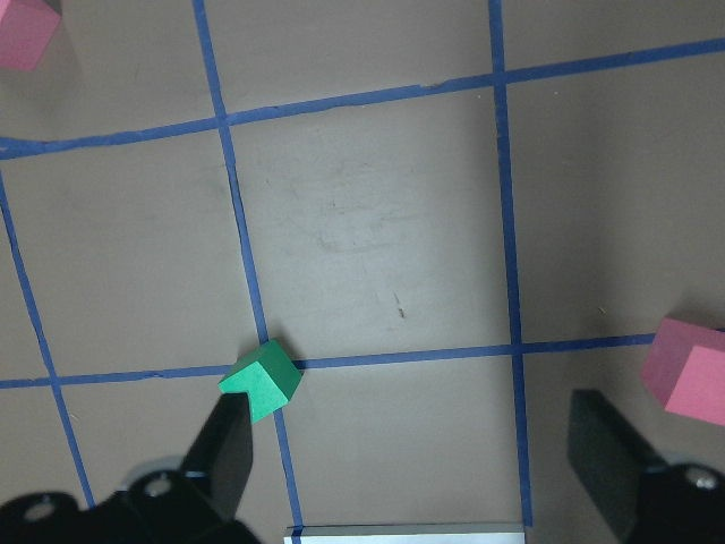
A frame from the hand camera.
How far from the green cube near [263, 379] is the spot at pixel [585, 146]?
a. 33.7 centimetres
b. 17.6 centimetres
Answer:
a.
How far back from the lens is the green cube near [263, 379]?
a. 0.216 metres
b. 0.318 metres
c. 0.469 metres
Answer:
c.
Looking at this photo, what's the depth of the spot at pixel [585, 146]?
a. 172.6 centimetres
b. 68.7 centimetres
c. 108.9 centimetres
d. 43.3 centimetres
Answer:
d.
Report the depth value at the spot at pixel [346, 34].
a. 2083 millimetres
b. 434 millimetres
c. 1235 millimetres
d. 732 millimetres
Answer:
b.
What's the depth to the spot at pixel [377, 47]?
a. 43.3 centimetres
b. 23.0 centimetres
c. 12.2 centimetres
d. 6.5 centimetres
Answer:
a.
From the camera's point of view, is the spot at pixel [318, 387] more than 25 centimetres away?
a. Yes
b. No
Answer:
a.
